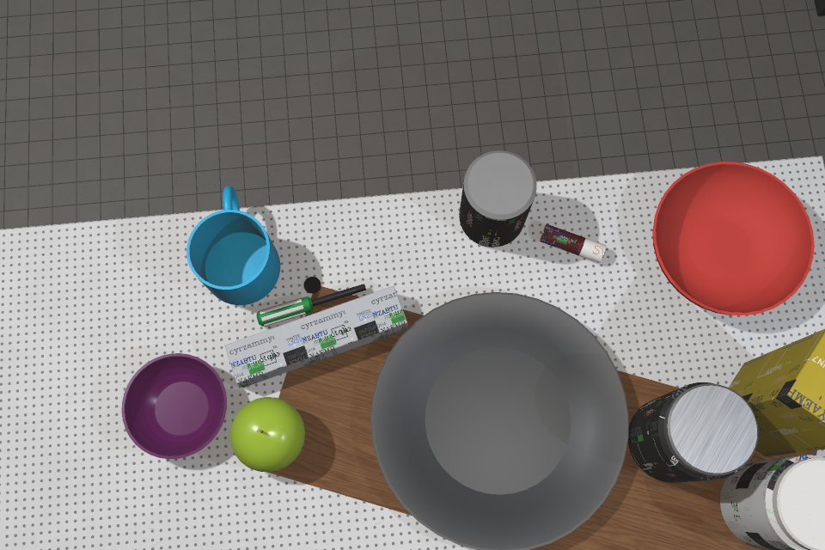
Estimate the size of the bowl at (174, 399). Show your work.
Actual size: about 10.8 cm
Endpoints: (174, 353), (174, 458)
Size in pixels = 458 - 353 = 105 px
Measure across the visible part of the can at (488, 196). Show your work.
Actual size: about 7.0 cm
Endpoints: (463, 188), (529, 210)
Size in pixels = sqrt((529 - 463)^2 + (210 - 188)^2) = 70 px
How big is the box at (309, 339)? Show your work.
Actual size: about 18.8 cm
Endpoints: (231, 367), (402, 307)
Size in pixels = sqrt((402 - 231)^2 + (367 - 307)^2) = 181 px
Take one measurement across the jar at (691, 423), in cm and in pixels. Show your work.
Actual size: about 8.8 cm
Endpoints: (689, 384), (696, 481)
Size in pixels = sqrt((696 - 689)^2 + (481 - 384)^2) = 97 px
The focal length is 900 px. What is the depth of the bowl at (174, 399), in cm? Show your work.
Depth = focal length * actual size / size in pixels = 900 * 10.8 / 105 = 92.6 cm
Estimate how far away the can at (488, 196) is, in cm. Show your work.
Depth = focal length * actual size / size in pixels = 900 * 7.0 / 70 = 90.0 cm
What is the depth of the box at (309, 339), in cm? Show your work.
Depth = focal length * actual size / size in pixels = 900 * 18.8 / 181 = 93.5 cm
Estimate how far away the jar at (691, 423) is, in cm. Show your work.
Depth = focal length * actual size / size in pixels = 900 * 8.8 / 97 = 81.6 cm
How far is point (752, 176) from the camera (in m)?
0.987
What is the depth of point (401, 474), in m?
0.927
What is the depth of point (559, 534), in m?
0.907
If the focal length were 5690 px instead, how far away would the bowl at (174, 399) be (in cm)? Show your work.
Depth = focal length * actual size / size in pixels = 5690 * 10.8 / 105 = 585.3 cm
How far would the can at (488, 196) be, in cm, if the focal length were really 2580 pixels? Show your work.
Depth = focal length * actual size / size in pixels = 2580 * 7.0 / 70 = 258.0 cm
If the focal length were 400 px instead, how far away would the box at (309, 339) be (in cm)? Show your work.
Depth = focal length * actual size / size in pixels = 400 * 18.8 / 181 = 41.5 cm
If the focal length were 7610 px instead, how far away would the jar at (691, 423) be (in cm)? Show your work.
Depth = focal length * actual size / size in pixels = 7610 * 8.8 / 97 = 690.4 cm
